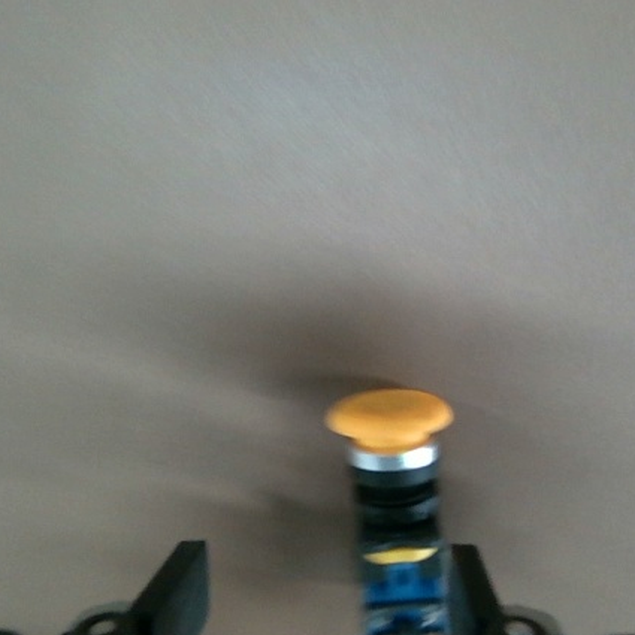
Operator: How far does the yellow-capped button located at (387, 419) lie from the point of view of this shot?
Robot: The camera sees the yellow-capped button located at (387, 419) at a depth of 18.2 cm.
